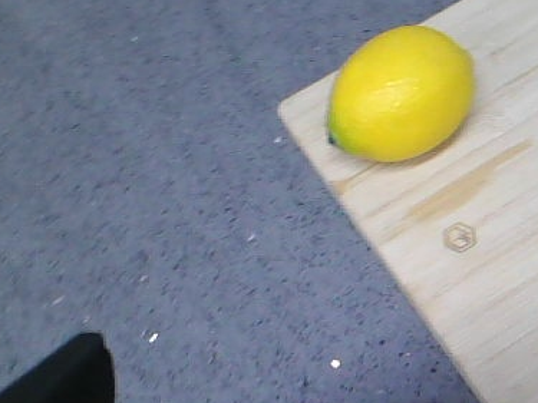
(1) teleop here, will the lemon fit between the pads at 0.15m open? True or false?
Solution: True
